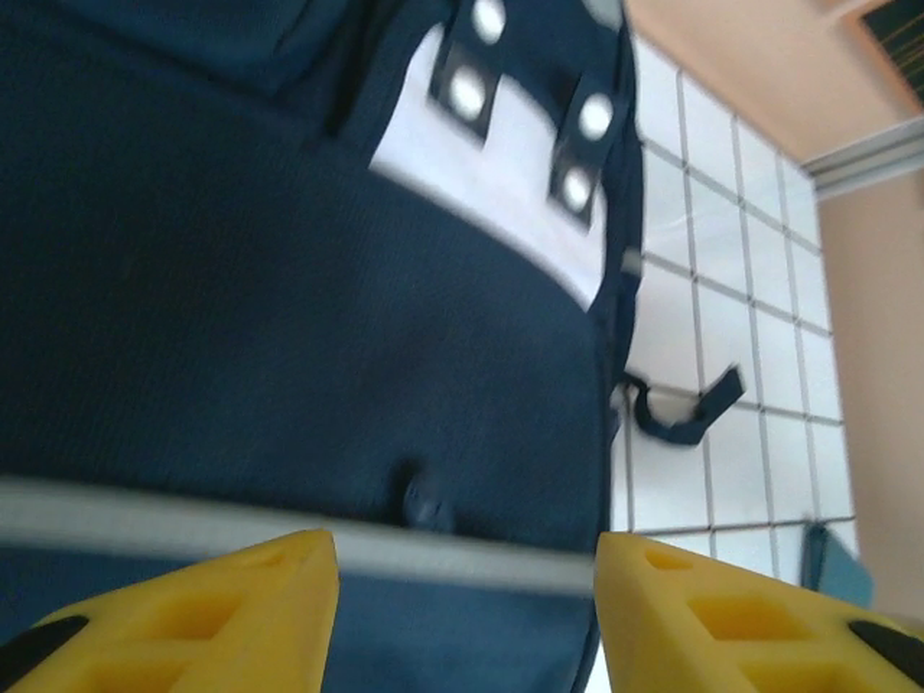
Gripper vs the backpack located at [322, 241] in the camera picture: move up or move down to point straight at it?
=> Up
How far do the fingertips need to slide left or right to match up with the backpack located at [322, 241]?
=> Left by 37 millimetres
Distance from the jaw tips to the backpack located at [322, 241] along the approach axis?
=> Approx. 76 millimetres
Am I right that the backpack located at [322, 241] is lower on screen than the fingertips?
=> No
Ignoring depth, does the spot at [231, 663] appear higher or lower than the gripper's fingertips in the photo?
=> Lower
